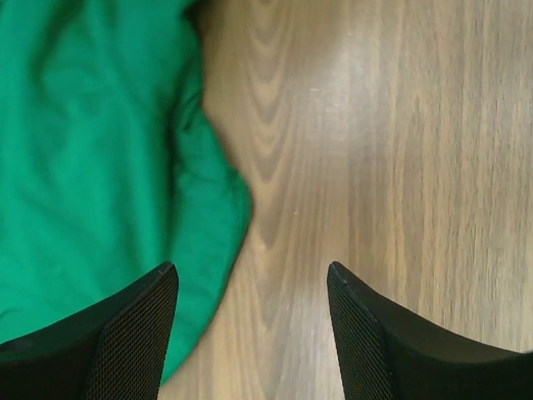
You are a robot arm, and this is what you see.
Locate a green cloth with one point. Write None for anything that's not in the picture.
(x=60, y=144)
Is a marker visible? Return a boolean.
False
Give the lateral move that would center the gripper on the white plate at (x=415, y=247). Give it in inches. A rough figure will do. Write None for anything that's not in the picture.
None
